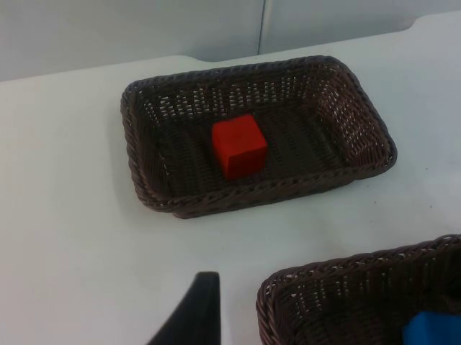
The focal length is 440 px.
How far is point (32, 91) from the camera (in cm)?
61.6
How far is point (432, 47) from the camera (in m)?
0.717
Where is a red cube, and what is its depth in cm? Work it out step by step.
Location: (239, 141)
Edges: (231, 119), (249, 174)
Size in pixels = sqrt((249 - 231)^2 + (174 - 119)^2) = 58 px
Actual size: about 6.8 cm
Depth = focal length * actual size / size in pixels = 440 * 6.8 / 58 = 51.6 cm
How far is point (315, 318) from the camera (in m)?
0.437
